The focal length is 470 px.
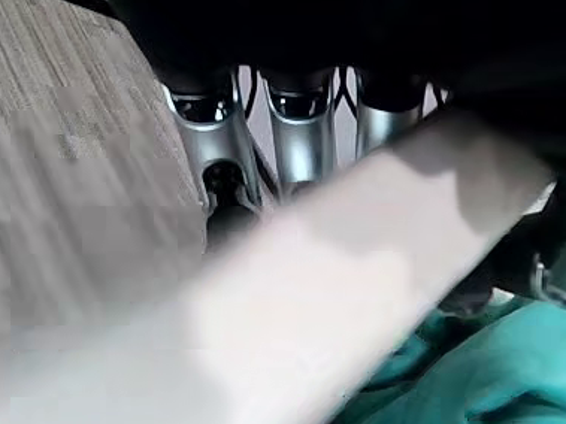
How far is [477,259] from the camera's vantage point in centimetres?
7.5

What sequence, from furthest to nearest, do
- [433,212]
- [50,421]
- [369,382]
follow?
[369,382] → [433,212] → [50,421]

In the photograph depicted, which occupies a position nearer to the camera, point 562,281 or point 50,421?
point 50,421

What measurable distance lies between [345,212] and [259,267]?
15 mm

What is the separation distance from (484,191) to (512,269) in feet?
0.096

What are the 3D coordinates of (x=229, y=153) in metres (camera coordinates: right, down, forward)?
(-0.013, -0.014, 0.120)

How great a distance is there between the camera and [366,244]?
0.217 feet

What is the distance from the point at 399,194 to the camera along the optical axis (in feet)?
0.230

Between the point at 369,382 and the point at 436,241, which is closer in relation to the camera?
the point at 436,241

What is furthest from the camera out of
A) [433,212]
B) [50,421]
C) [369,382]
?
[369,382]

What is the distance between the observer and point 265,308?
0.196 feet

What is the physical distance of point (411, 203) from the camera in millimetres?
70

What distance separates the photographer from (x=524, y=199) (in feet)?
0.256

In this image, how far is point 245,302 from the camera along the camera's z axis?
5.9 cm

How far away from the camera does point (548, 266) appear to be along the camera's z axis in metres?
0.087

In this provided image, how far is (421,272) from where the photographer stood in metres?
0.069

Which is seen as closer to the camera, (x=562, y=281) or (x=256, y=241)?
(x=256, y=241)

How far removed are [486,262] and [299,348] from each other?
56 millimetres

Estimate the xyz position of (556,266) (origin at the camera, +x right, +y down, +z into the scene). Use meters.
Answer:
(0.054, 0.011, 0.085)

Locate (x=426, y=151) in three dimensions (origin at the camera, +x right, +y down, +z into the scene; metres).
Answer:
(0.023, -0.010, 0.073)

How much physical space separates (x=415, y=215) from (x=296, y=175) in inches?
2.63
